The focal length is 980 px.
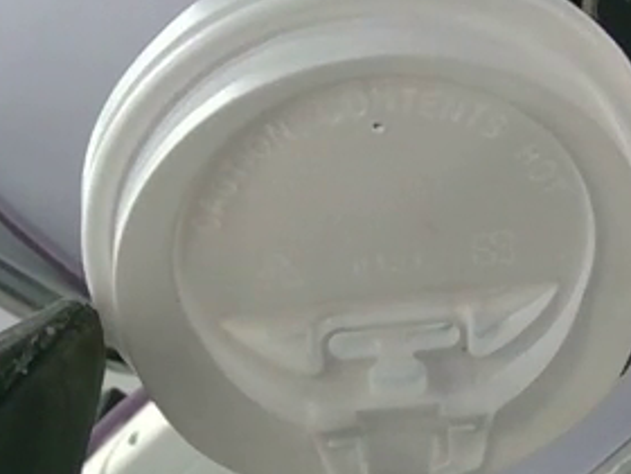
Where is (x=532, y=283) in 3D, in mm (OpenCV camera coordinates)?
(33, 7, 145)

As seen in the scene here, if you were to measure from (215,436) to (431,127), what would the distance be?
0.064 m

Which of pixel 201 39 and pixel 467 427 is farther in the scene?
pixel 467 427

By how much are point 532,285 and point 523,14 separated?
0.139 ft

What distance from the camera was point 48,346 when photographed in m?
0.130

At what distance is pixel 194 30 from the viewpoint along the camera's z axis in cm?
13.0

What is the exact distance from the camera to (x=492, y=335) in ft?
0.494

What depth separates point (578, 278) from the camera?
5.63 inches

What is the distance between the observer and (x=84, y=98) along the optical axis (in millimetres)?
723

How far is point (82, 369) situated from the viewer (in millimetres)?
143

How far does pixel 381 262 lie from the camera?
5.72 inches

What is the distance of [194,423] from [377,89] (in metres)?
0.064

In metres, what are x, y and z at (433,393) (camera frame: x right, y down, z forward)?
(0.019, 0.025, 0.155)

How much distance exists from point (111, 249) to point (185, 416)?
0.031 m

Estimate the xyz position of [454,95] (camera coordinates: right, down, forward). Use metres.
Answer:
(0.018, -0.018, 0.126)

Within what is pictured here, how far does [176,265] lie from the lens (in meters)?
0.144

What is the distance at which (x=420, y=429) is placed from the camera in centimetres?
15.8

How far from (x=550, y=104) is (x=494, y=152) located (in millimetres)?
11

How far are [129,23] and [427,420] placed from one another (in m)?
0.578
